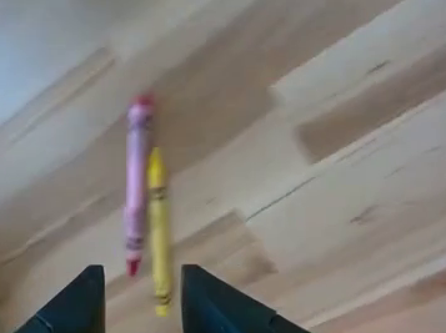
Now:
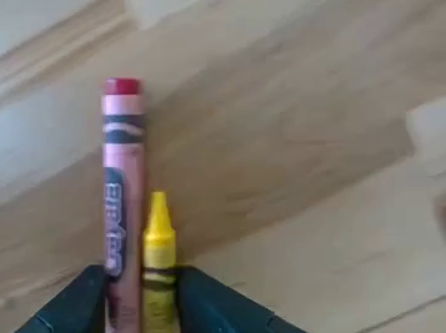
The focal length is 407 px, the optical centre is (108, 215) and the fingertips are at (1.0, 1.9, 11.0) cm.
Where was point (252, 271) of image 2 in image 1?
[199, 184]
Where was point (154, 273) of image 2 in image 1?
[153, 191]
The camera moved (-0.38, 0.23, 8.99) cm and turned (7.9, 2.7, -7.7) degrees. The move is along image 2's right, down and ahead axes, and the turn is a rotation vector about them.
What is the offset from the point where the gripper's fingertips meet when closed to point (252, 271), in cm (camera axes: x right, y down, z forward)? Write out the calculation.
Match in image 1: (199, 184)
Lens distortion: small
With the camera's turn undone = (199, 184) rotated by (-7.9, -2.7, 7.7) degrees = (179, 251)
Parallax in x = 179 - 252 = -73 px
Pixels from centre = 179 - 108 = 71 px
Depth = (focal length * move right - pixels from centre * move ahead) / parallax = (407 * (-0.38) - 71 * 8.99) / (-73) = (-154.66 - 638.29) / (-73) = -792.95 / (-73) = 10.9 cm
Right of the camera = (x - centre x) * depth / focal length = (252 - 108) * 10.9 / 407 = 3.9 cm
Down from the camera = (y - centre y) * depth / focal length = (271 - 215) * 10.9 / 407 = 1.5 cm
From the fingertips = (right, down, depth) - fingertips = (3.9, 1.5, 10.9) - (1.0, 1.9, 11.0) = (2.9, -0.4, -0.1) cm
Would closing now pinch that exact spot? maybe
